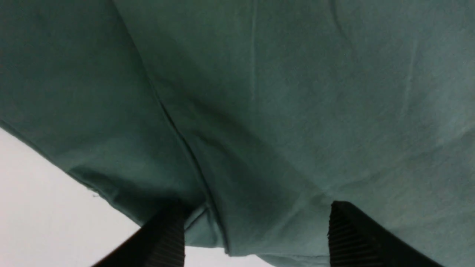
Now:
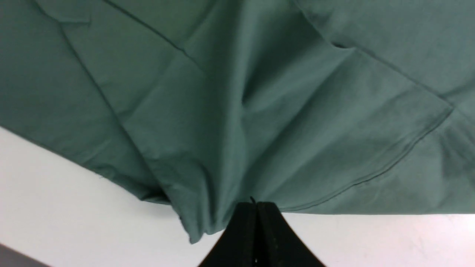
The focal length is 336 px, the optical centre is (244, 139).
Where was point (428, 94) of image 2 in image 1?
out of view
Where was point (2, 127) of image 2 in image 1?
out of view
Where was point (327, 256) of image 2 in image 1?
out of view
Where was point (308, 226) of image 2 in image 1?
out of view
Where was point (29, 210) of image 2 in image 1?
out of view
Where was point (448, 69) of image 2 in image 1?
out of view
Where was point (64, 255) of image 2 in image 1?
out of view
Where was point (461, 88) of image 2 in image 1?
out of view
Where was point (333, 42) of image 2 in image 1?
out of view
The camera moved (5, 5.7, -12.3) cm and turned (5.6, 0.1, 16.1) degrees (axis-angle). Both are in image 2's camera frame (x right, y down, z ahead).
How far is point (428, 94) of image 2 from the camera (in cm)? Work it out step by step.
In image 1: out of view, so can't triangulate
Estimated depth: about 27.8 cm
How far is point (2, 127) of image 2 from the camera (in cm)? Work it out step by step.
In image 1: out of view, so can't triangulate
Estimated depth: about 28.2 cm
